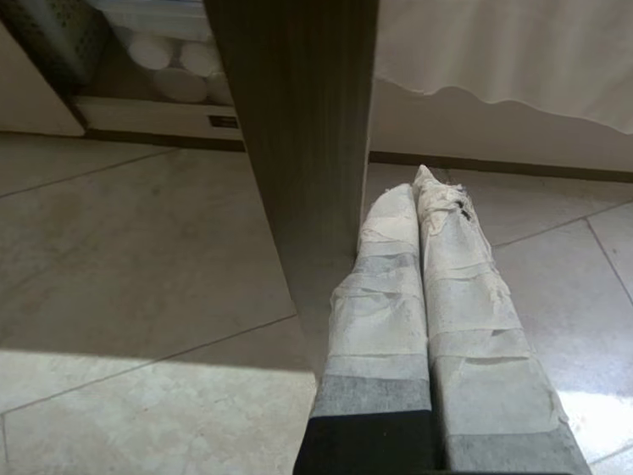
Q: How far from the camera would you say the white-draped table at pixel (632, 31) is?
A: approx. 558 mm
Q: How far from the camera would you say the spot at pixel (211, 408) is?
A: approx. 783 mm
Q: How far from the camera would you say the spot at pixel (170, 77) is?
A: approx. 837 mm
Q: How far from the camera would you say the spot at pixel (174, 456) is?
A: approx. 762 mm
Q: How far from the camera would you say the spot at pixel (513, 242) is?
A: approx. 858 mm
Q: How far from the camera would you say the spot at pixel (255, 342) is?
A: approx. 817 mm
